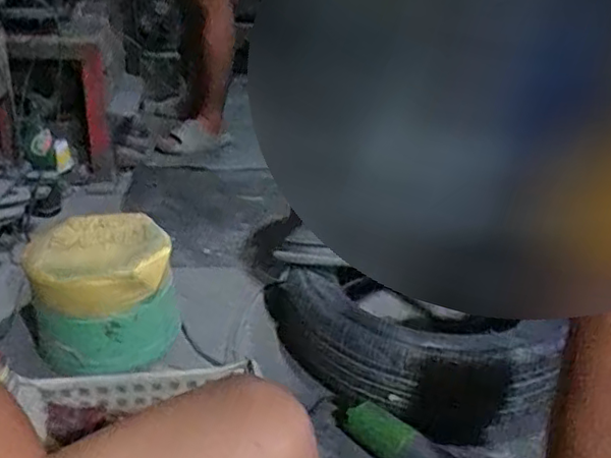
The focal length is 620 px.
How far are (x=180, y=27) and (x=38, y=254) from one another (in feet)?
4.885

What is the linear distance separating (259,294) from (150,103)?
4.905ft

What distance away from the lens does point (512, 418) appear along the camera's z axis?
3.092 feet

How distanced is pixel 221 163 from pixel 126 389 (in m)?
1.355

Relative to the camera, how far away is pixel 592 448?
0.605 meters

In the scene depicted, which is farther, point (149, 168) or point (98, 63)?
point (149, 168)

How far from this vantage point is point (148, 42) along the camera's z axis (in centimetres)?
254.1

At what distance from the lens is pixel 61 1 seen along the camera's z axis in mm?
1539

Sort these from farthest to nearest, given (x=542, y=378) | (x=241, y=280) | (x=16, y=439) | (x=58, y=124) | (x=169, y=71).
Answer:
(x=169, y=71), (x=58, y=124), (x=241, y=280), (x=542, y=378), (x=16, y=439)

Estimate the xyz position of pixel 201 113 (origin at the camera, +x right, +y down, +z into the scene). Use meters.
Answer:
(-0.373, -0.412, 2.196)

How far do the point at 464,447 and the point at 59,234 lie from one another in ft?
2.487

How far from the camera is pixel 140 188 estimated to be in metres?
1.754

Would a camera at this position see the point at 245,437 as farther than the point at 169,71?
No

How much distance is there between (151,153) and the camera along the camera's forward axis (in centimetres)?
192.5

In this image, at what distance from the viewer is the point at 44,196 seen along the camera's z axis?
1.439 metres

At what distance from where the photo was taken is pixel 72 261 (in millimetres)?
1024

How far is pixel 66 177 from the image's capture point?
1759 mm

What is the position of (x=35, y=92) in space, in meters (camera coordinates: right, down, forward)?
(-0.755, -0.382, 1.695)

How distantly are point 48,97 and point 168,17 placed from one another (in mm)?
823

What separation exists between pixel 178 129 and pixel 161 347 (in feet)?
4.521

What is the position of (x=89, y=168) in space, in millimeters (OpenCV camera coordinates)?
(-614, -172, 1730)

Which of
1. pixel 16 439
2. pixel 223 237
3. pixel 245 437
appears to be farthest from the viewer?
pixel 223 237

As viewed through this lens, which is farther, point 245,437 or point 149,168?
point 149,168
